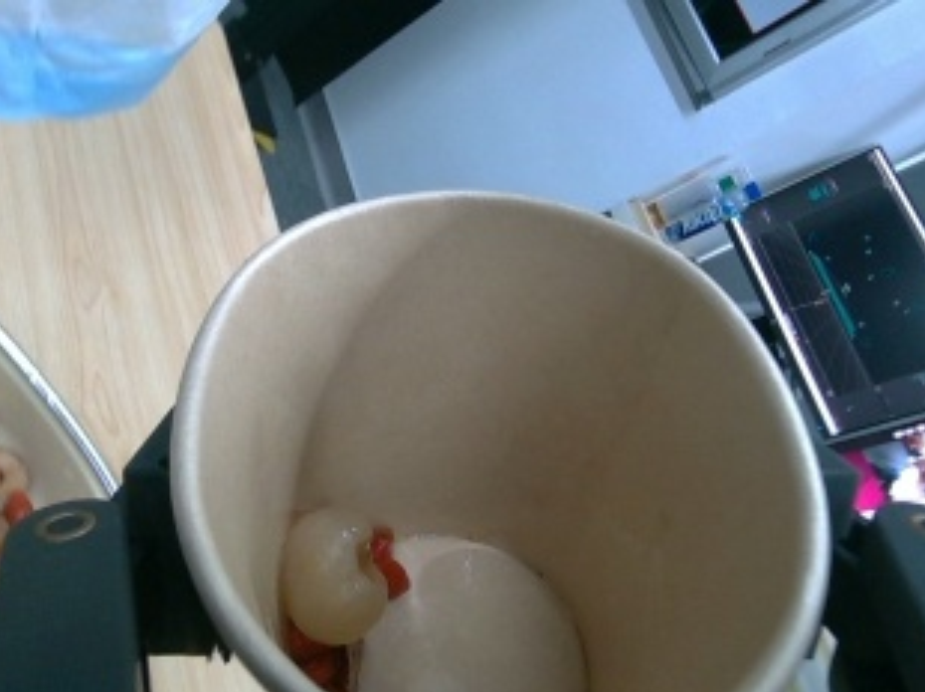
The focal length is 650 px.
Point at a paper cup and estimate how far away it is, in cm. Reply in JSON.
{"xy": [499, 448], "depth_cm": 13.7}
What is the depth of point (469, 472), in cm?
14.3
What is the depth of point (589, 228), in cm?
9.6
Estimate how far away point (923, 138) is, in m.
1.545
